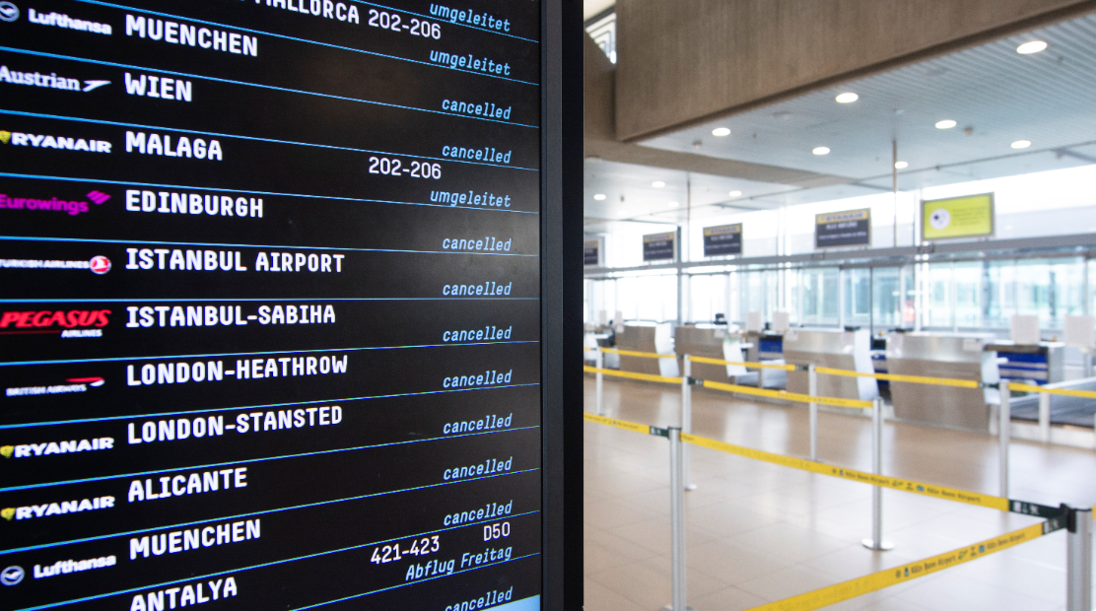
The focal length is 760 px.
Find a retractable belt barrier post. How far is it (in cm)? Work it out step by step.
Pixel: (877, 490)
Edges: (877, 396), (877, 551)
Size in pixels = 551 - 396 = 155 px
Real size: about 98.9 cm
Distance from the camera = focal length * real size / size in pixels = 760 * 98.9 / 155 = 484.9 cm
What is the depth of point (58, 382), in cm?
178.1
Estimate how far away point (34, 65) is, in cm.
177.6
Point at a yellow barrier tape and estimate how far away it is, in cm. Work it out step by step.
Pixel: (851, 474)
Edges: (682, 440), (1006, 507)
Size in pixels = sqrt((1006 - 682)^2 + (507 - 440)^2) = 331 px
Real size: about 165.3 cm
Distance from the camera = focal length * real size / size in pixels = 760 * 165.3 / 331 = 379.5 cm
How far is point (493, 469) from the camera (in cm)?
207.3
